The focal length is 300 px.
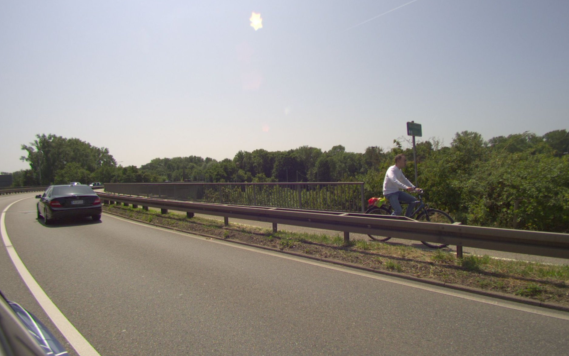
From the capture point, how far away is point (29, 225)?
36.0 ft

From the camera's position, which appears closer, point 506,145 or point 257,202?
point 506,145

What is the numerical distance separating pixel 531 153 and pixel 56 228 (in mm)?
13951

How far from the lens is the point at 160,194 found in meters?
18.3

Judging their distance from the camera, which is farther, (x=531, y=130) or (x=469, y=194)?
(x=531, y=130)

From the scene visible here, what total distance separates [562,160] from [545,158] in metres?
0.76

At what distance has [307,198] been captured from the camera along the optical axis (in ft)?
35.4

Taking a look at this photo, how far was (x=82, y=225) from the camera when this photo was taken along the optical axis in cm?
1076

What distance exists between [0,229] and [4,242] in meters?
3.24

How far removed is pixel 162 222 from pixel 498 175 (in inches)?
384

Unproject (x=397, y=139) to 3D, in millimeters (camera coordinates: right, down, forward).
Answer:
(5246, -1745, 14241)

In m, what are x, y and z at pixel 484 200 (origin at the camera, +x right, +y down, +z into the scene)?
(4.34, 0.48, 6.71)

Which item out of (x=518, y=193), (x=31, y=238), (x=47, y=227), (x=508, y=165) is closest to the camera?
(x=518, y=193)

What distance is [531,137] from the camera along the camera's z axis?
326 inches

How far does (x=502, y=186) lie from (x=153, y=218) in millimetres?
10513

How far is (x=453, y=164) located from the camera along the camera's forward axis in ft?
27.2

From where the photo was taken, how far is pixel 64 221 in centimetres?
934

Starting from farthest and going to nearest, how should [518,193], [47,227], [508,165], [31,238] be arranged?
[47,227], [31,238], [508,165], [518,193]

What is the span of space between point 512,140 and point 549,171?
5.33 ft

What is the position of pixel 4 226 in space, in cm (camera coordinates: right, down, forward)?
(-1006, 170, 1066)

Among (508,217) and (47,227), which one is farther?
(47,227)

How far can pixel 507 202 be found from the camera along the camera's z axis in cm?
684

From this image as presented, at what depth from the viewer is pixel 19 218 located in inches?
535
